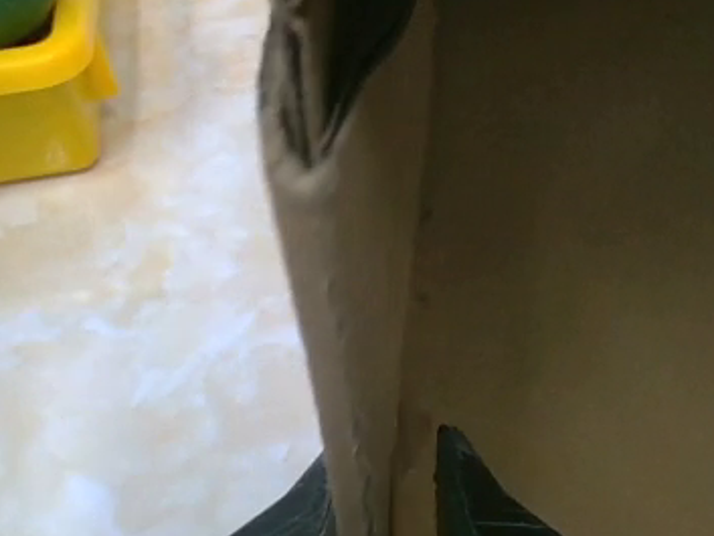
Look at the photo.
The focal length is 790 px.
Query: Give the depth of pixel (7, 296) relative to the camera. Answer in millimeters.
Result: Somewhere near 299 millimeters.
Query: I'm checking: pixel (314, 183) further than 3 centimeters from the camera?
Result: yes
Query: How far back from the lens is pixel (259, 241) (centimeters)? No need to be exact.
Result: Roughly 31 centimeters from the viewpoint.
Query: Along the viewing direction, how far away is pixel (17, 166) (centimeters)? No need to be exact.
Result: The camera is 33 centimeters from pixel (17, 166).
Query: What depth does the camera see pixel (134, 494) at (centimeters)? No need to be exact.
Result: About 24 centimeters.
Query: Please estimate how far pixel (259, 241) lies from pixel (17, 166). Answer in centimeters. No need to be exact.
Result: ~11 centimeters
